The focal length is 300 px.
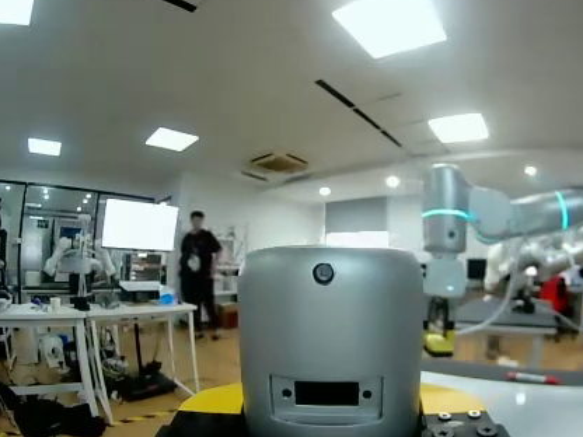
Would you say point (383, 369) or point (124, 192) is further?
point (124, 192)

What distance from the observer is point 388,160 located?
14.013ft

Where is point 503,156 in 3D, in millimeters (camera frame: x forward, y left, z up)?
(3218, -2799, 958)

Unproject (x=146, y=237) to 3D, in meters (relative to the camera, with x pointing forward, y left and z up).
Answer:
(2.098, 1.123, -0.111)

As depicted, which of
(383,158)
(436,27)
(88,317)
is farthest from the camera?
(383,158)

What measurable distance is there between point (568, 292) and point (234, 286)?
17.465 feet

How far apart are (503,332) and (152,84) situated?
3.320 meters

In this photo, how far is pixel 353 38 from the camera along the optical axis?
6.221 feet

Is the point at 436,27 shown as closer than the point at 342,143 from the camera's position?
Yes

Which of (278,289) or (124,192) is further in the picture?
(124,192)

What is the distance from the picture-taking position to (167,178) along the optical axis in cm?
522.9

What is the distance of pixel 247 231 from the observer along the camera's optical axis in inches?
216.65

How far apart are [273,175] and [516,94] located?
13.154 ft

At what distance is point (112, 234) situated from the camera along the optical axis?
1894mm

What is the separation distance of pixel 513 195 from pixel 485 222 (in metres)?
4.865

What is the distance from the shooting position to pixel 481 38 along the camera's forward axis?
155.8 cm

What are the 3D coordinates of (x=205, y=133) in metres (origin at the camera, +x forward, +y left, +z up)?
(3.569, 1.108, 1.086)

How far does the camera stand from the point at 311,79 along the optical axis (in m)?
2.480

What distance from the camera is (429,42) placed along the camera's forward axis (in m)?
1.671

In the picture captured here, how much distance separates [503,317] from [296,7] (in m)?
2.373

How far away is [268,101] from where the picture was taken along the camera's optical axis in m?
2.875

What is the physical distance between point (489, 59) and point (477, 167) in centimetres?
235.8

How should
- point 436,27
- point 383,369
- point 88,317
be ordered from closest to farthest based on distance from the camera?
point 383,369 < point 88,317 < point 436,27
